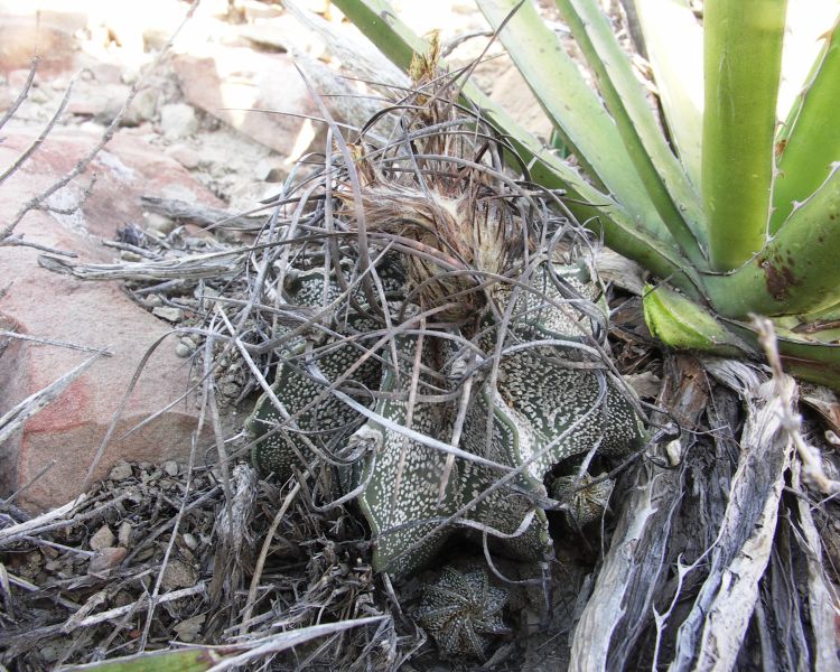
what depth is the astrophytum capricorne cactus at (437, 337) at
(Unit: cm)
It's about 40.1 cm away.

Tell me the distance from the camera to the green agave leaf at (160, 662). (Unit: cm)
Somewhere near 31.1 cm.

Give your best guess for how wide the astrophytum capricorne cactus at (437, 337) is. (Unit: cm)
About 11.4 cm, judging by the image.

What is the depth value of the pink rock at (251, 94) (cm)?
It's 72.8 cm away.

